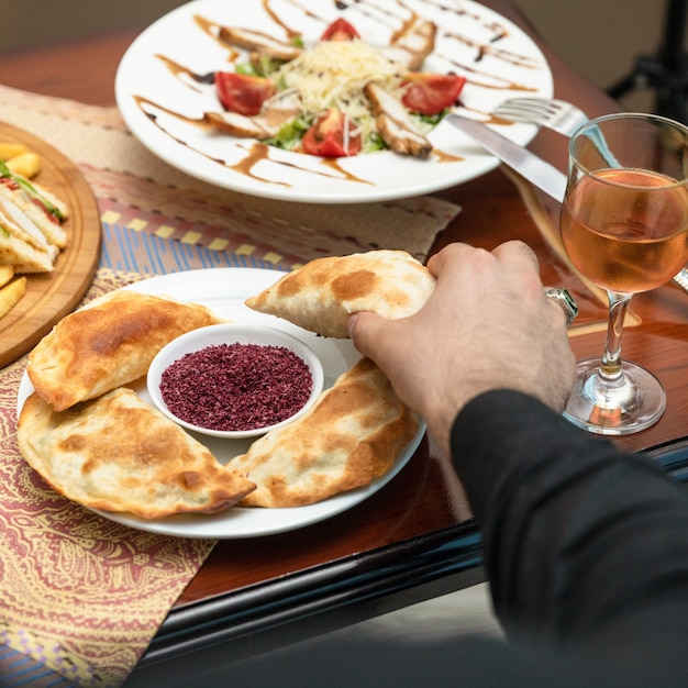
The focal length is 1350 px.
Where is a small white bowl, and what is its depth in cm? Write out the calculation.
Location: (230, 339)
Edge pixels: (148, 372), (320, 363)
Size in the image = sqrt((320 - 148)^2 + (372 - 363)^2) = 172 px
Real size: about 11.0 cm
Distance from the camera = focal length * real size / size in the image = 1350 * 11.0 / 172 = 86.3 cm
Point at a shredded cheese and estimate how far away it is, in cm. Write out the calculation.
Location: (339, 78)
Edge pixels: (273, 77), (400, 78)
Size in the image = sqrt((400 - 273)^2 + (78 - 77)^2) = 127 px
Real size: about 11.0 cm
Distance from the camera = focal length * real size / size in the image = 1350 * 11.0 / 127 = 116.9 cm
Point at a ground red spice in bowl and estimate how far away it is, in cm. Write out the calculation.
Location: (236, 386)
Edge pixels: (161, 390), (312, 381)
Size in the image = sqrt((312 - 161)^2 + (390 - 381)^2) = 151 px
Real size: about 9.4 cm
Distance from the camera = focal length * real size / size in the image = 1350 * 9.4 / 151 = 84.0 cm
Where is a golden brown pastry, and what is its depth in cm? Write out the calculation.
Location: (124, 458)
Edge pixels: (19, 425), (245, 494)
Size in the image = sqrt((245 - 19)^2 + (494 - 425)^2) = 236 px
Real size: about 13.7 cm
Distance from the camera = focal length * real size / size in the image = 1350 * 13.7 / 236 = 78.4 cm
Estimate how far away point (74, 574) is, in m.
0.765
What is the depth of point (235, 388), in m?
0.834
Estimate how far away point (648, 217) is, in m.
0.803
